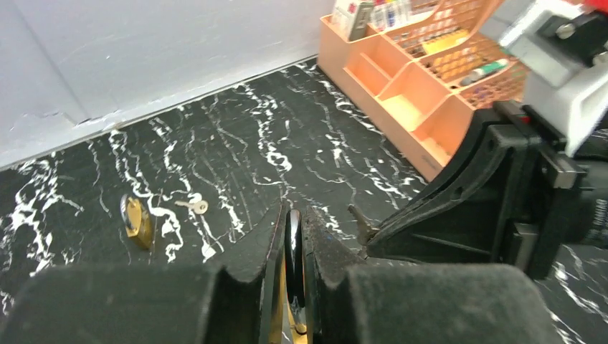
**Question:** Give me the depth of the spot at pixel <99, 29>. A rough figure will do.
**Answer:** approx. 16 inches

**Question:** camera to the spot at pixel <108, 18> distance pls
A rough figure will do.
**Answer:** approx. 15 inches

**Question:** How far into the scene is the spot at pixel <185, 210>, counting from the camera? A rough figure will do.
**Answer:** approx. 16 inches

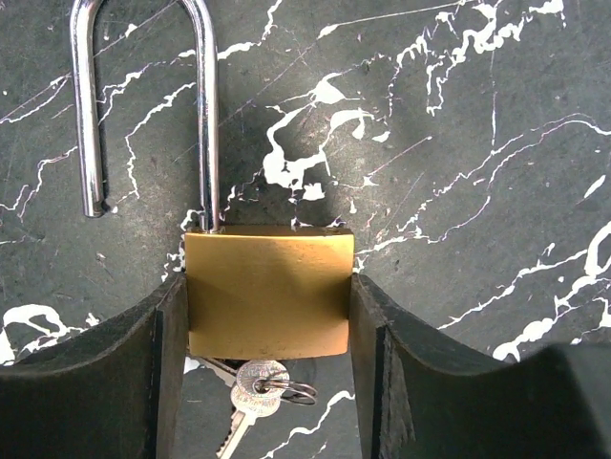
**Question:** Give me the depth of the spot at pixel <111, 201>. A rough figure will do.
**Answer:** approx. 6 inches

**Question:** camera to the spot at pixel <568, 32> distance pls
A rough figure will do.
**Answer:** approx. 6 inches

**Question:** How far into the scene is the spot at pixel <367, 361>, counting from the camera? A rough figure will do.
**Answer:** approx. 4 inches

